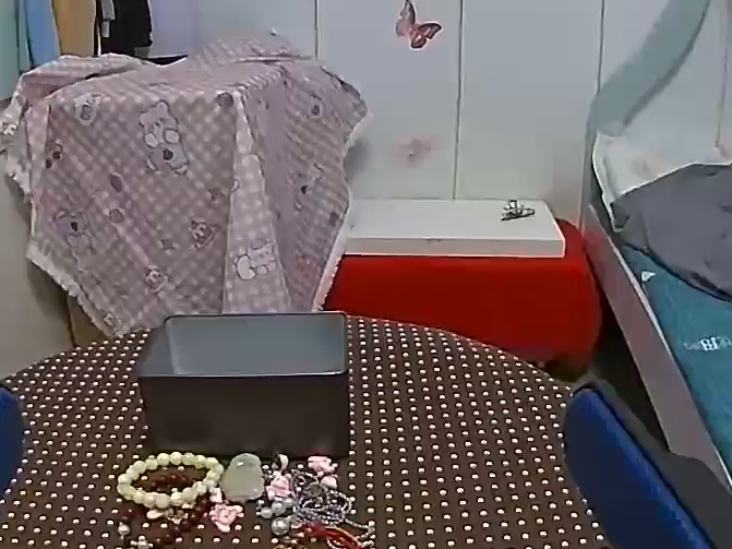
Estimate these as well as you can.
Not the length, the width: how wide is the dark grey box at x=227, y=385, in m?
about 0.139 m
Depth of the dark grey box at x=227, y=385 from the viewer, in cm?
about 42.9 cm
